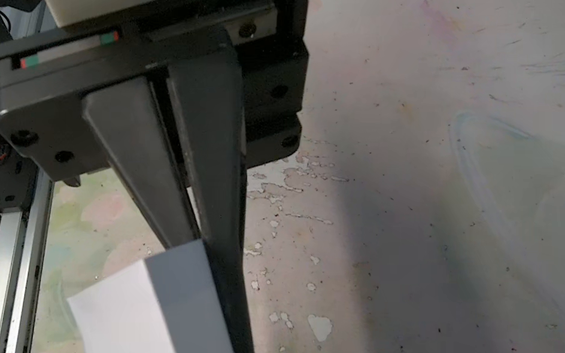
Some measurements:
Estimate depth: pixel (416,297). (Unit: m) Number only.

0.353

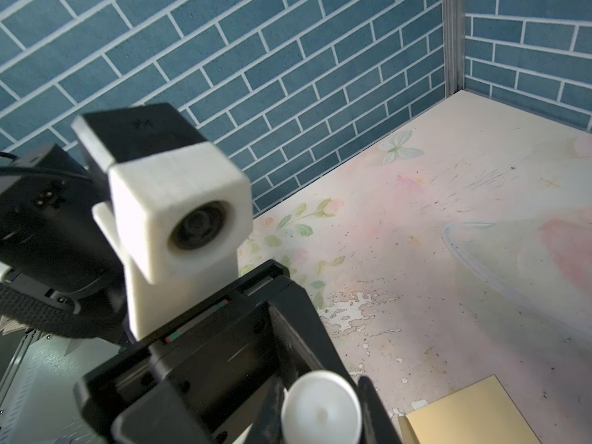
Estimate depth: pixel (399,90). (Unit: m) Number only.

0.665

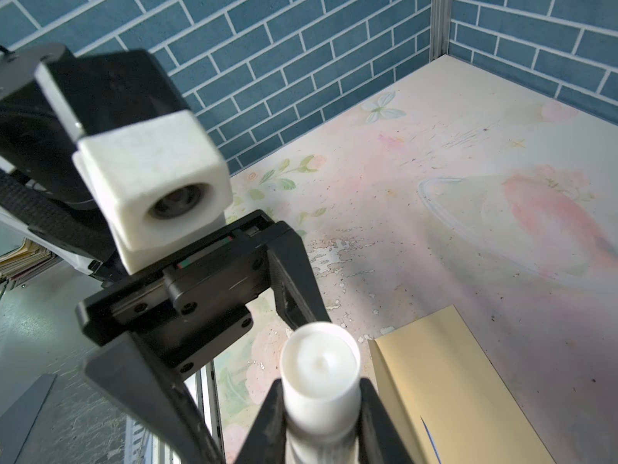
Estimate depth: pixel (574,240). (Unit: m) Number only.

0.324

